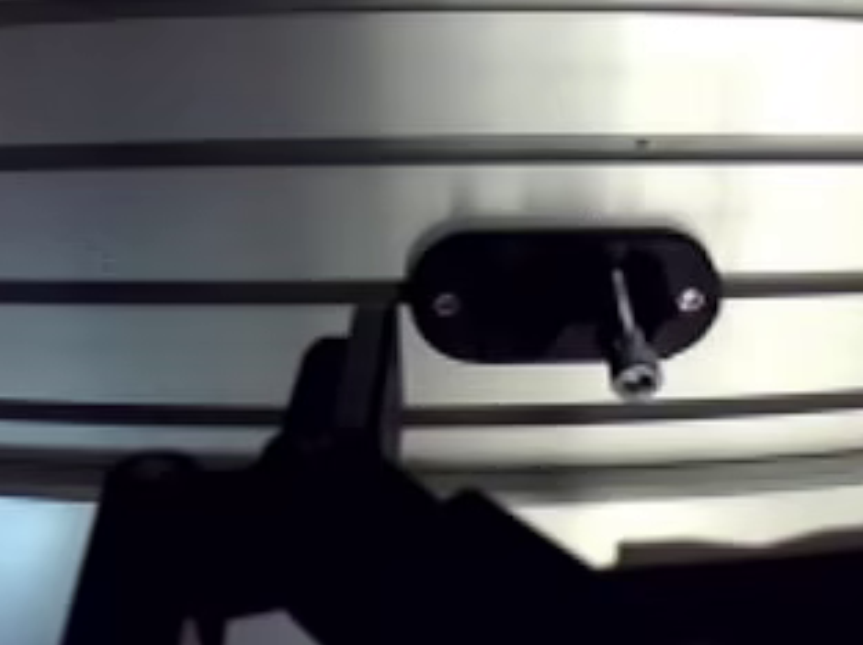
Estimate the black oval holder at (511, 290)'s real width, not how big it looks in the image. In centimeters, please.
4.6 cm
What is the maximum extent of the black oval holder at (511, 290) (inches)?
4.2 in
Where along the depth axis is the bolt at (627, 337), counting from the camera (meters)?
0.320 m
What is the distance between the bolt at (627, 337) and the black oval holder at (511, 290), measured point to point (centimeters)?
4.5 cm
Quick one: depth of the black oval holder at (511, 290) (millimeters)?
346 mm
